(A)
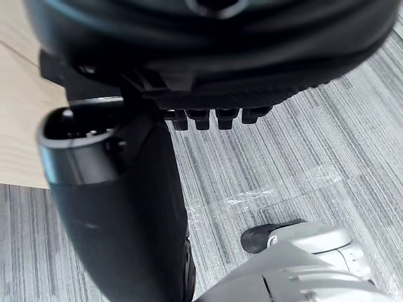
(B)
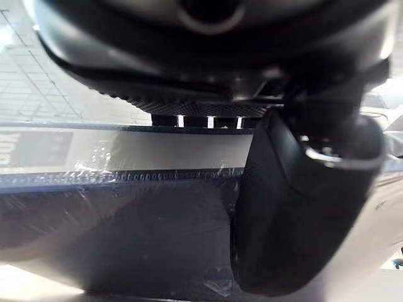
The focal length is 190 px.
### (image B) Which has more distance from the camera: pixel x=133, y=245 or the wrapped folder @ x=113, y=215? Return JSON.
{"estimate": "pixel x=133, y=245"}

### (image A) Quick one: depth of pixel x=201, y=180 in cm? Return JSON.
{"estimate_cm": 60.4}

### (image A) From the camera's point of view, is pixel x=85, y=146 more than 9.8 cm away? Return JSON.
{"estimate": false}

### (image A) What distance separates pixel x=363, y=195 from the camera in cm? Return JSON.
{"estimate_cm": 48.7}

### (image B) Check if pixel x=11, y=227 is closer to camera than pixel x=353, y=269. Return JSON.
{"estimate": true}

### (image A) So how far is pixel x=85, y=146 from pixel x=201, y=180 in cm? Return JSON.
{"estimate_cm": 56.5}

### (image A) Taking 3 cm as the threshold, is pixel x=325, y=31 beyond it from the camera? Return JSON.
{"estimate": true}

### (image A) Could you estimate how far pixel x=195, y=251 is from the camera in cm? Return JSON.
{"estimate_cm": 55.8}

